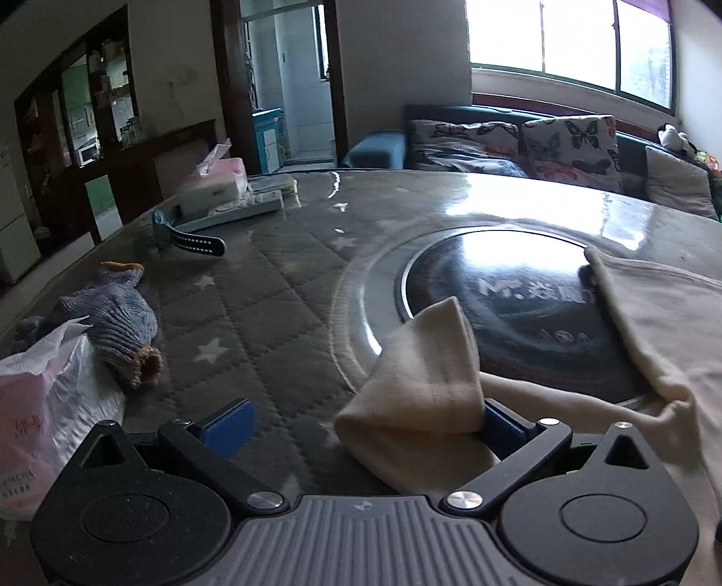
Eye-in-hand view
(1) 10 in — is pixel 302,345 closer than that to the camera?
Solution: yes
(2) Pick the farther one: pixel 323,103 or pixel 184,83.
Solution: pixel 323,103
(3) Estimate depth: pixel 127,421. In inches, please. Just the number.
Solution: 6.2
